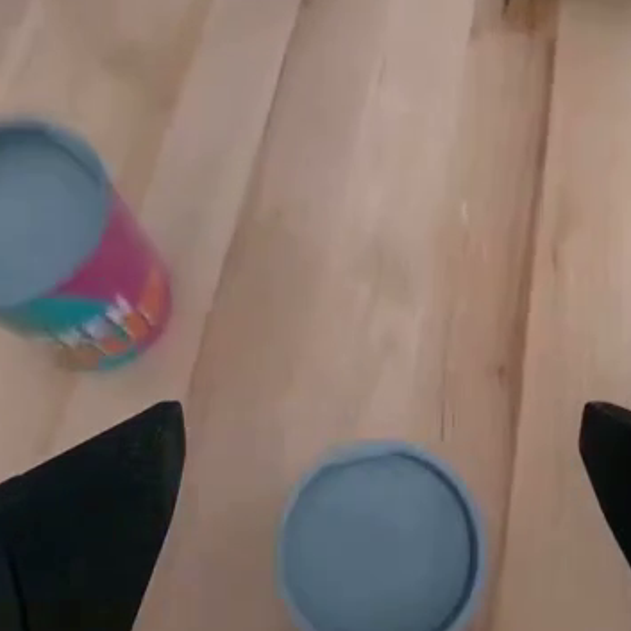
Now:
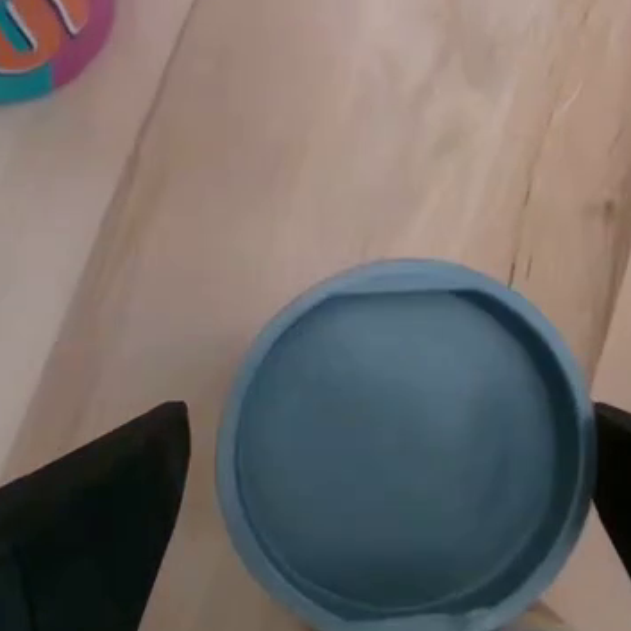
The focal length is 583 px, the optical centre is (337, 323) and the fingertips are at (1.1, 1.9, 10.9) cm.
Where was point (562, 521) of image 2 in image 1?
[468, 597]
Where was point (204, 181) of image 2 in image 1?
[236, 397]
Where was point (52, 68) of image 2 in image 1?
[138, 345]
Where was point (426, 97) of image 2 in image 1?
[369, 319]
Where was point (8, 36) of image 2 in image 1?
[115, 335]
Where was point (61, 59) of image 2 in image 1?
[144, 340]
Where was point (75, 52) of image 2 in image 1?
[151, 334]
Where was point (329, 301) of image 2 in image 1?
[325, 470]
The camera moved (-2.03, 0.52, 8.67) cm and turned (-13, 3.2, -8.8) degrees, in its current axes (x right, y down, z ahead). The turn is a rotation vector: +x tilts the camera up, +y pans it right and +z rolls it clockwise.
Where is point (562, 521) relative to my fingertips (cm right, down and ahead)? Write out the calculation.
Same point in image 1: (468, 597)
Lens distortion: small
Corrected for the turn = (468, 597) rotated by (13, -3.2, 8.8) degrees = (396, 460)
Parallax in x = 396 - 562 = -166 px
Pixels from centre = 396 - 337 = 59 px
Depth = (focal length · move right - pixels from centre · move ahead) / parallax = (583 · (-2.03) - 59 · 8.67) / (-166) = (-1183.49 - 511.53) / (-166) = -1695.02 / (-166) = 10.2 cm
Right of the camera = (x - centre x) · depth / focal length = (562 - 337) · 10.2 / 583 = 3.9 cm
Down from the camera = (y - centre y) · depth / focal length = (521 - 323) · 10.2 / 583 = 3.5 cm
From the fingertips = (right, down, depth) - fingertips = (3.9, 3.5, 10.2) - (1.1, 1.9, 10.9) = (2.8, 1.6, -0.7) cm
Between the fingers? maybe
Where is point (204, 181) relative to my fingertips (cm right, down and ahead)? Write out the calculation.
Same point in image 1: (236, 397)
Lens distortion: small
Corrected for the turn = (236, 397) rotated by (13, -3.2, 8.8) degrees = (202, 246)
Parallax in y = 246 - 181 = 65 px
Pixels from centre = 246 - 323 = -77 px
Depth = (focal length · move down - pixels from centre · move ahead) / parallax = (583 · 0.52 - (-77) · 8.67) / 65 = (303.16 - (-667.59)) / 65 = 970.75 / 65 = 14.9 cm
Right of the camera = (x - centre x) · depth / focal length = (204 - 337) · 14.9 / 583 = -3.4 cm
Down from the camera = (y - centre y) · depth / focal length = (181 - 323) · 14.9 / 583 = -3.6 cm
From the fingertips = (right, down, depth) - fingertips = (-3.4, -3.6, 14.9) - (1.1, 1.9, 10.9) = (-4.5, -5.5, 4.0) cm
Between the fingers? no
